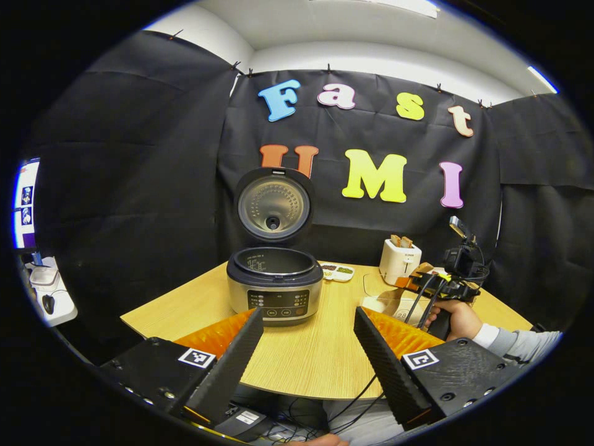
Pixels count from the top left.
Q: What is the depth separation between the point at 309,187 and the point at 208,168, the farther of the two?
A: Just about 47.0cm.
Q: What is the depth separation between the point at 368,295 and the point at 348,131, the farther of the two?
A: Just about 40.4cm.
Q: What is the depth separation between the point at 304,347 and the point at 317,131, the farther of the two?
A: Just about 67.7cm.
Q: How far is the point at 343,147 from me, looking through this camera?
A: Close to 98.5cm.
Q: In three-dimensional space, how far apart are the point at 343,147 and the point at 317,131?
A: Somewhere around 18.2cm.
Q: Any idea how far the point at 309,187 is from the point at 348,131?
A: They're about 70.7cm apart.
